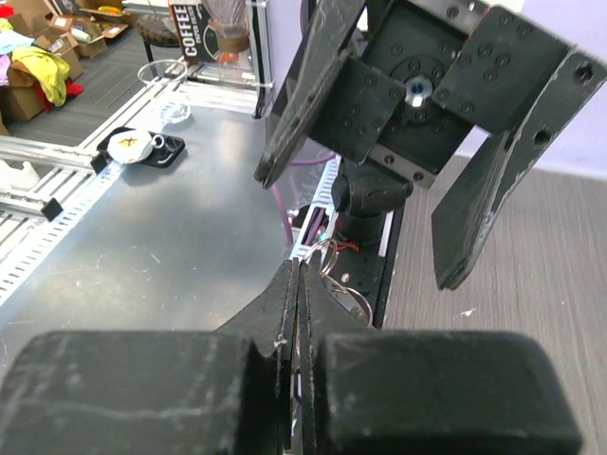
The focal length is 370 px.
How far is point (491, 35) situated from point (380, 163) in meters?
0.082

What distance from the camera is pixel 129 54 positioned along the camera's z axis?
2.728m

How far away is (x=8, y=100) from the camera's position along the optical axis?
80.69 inches

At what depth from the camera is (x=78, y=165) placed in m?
0.633

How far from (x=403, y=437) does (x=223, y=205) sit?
574 mm

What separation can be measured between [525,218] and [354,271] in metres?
0.292

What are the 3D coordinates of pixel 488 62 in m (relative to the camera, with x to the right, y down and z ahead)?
(0.087, -0.079, 0.175)

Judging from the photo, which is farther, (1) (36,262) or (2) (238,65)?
(2) (238,65)

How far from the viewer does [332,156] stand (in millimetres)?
652

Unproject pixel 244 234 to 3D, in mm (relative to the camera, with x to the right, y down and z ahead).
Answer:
(-89, 11, 544)

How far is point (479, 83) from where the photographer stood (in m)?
0.179

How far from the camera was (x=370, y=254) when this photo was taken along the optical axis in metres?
0.511

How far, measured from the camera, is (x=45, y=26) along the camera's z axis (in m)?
2.568

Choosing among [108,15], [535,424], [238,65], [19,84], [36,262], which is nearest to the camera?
[535,424]

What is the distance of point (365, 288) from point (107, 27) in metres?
3.372

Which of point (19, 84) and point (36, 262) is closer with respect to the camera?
point (36, 262)

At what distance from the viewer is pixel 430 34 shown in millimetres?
187
